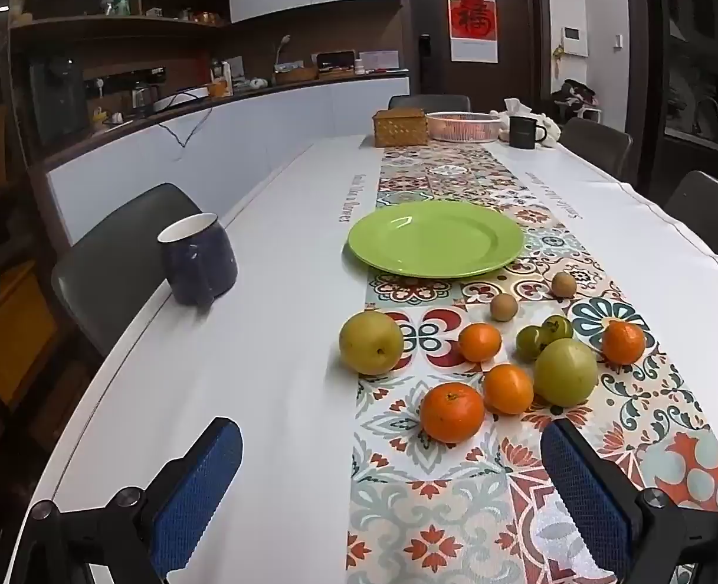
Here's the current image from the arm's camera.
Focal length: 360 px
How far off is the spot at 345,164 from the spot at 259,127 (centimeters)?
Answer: 136.4 cm
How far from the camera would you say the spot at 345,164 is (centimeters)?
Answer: 88.3 cm
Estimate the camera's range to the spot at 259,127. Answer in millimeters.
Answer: 1943 mm
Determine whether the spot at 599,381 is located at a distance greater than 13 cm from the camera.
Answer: yes
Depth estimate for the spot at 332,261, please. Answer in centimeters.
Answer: 45.2 cm
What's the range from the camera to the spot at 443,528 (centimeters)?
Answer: 17.2 cm
